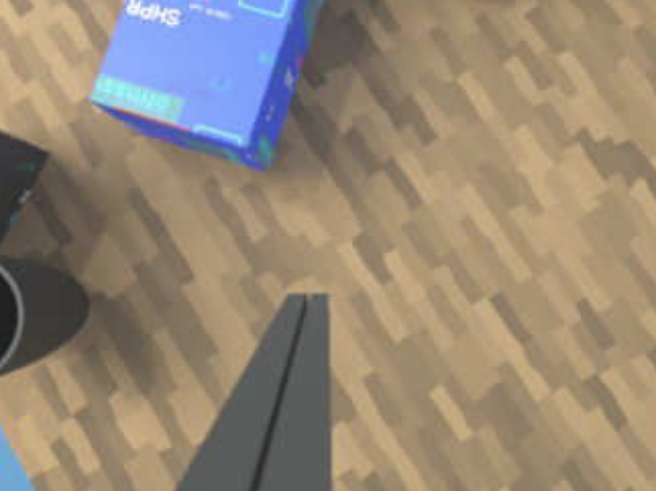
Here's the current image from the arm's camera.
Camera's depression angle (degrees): 87°
